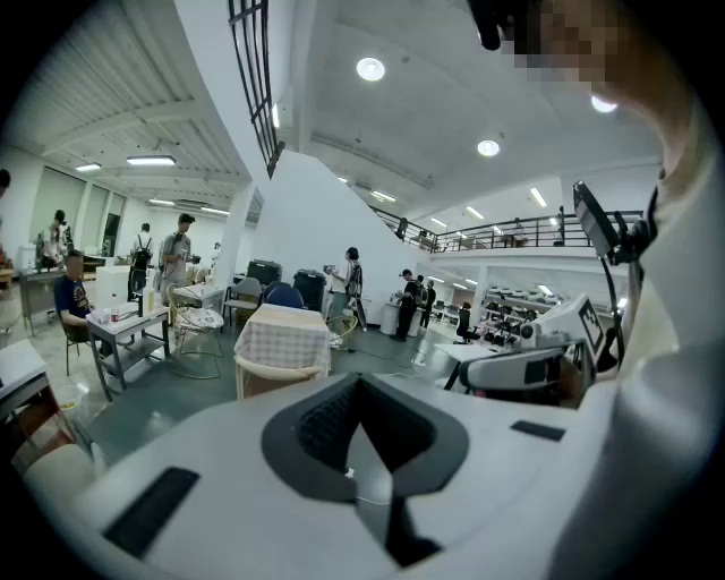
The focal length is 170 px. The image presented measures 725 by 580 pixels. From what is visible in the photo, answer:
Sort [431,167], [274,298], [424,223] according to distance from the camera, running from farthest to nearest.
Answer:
[424,223] > [431,167] > [274,298]

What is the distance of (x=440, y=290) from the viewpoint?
5.688 m

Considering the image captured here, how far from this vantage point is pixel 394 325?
3963 mm

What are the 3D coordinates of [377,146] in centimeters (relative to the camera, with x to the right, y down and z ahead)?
(61.8, -478.9, 465.0)

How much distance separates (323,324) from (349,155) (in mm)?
6390

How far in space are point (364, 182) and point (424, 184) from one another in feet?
8.279

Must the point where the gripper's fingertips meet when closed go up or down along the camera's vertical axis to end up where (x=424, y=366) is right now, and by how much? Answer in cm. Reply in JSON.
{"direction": "down", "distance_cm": 115.6}

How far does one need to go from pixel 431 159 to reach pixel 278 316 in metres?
6.393

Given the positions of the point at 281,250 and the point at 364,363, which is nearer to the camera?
the point at 364,363

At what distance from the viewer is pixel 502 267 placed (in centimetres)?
361.6

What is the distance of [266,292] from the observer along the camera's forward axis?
2.243 metres

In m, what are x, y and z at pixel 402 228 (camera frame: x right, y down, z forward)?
(1.581, -2.277, 5.886)

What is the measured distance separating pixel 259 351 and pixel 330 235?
9.802 feet

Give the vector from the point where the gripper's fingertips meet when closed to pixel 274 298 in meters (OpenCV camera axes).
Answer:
(-1.050, 0.042, 1.870)

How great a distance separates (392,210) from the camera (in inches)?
284.80

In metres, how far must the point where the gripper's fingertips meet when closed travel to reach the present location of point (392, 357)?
2.799

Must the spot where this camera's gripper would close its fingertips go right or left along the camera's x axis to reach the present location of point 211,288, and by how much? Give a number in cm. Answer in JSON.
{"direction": "left", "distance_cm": 217.3}

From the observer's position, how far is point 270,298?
194.8cm

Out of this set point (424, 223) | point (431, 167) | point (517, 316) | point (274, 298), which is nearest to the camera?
point (274, 298)

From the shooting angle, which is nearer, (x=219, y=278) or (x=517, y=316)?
(x=219, y=278)

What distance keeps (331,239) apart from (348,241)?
39.1cm

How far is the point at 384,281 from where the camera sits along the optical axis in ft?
13.799

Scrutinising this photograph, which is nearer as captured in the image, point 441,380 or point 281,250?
point 441,380

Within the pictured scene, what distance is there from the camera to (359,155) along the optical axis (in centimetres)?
511.8

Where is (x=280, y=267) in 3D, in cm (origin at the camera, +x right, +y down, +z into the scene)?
(-141.2, -41.1, 288.7)

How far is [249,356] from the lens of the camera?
3.619ft

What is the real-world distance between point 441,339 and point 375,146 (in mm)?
6459
